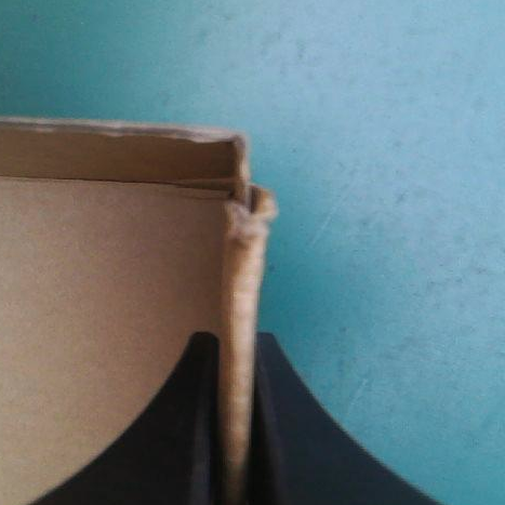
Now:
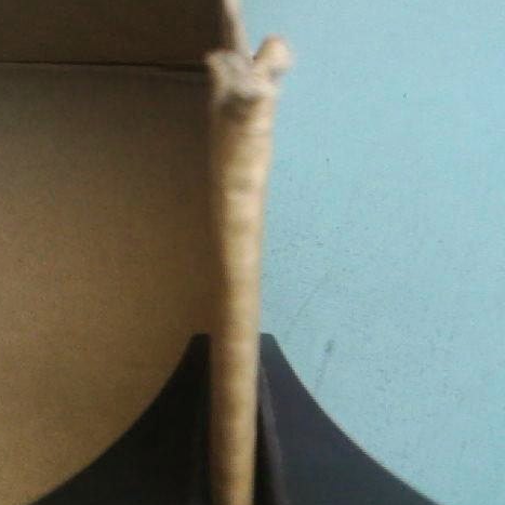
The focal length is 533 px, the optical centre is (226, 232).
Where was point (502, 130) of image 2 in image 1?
out of view
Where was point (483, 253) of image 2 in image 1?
out of view
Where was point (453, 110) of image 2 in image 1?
out of view
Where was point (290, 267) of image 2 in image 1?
[472, 315]
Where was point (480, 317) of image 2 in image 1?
out of view
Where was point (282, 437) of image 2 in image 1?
on the gripper
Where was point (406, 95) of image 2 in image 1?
out of view
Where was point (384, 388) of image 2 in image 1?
out of view
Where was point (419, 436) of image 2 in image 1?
out of view
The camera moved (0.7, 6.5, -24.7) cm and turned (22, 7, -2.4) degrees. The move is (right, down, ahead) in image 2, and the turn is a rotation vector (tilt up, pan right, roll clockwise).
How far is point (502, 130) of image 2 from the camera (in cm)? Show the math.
Same point in image 1: out of view, so can't triangulate
Estimated depth ~ 43.9 cm
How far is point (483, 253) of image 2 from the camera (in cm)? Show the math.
Same point in image 1: out of view, so can't triangulate
Estimated depth ~ 41.2 cm
